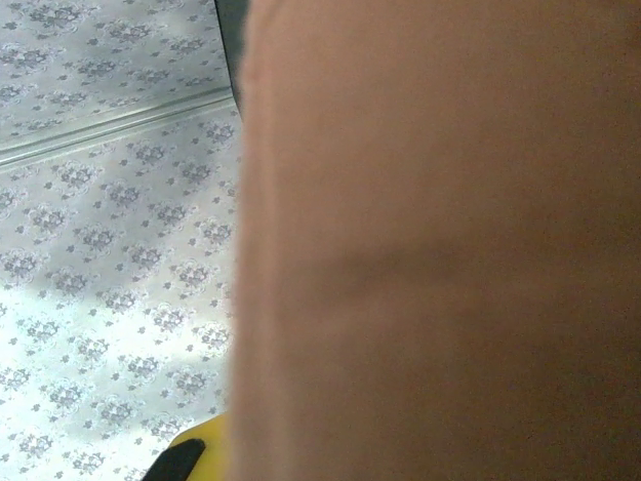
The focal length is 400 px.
1. Can you tell how far the point at x=99, y=341 is from the camera?
68.0 cm
2. How far from the camera would you say the point at x=211, y=65 is?
65.9 cm
3. Work out how far the point at x=118, y=436 is from the camera's viewpoint.
67.1 cm
4. Report the depth value at the point at x=157, y=173.
71.8 cm
5. camera to the point at x=203, y=197 distance pls
72.7 cm
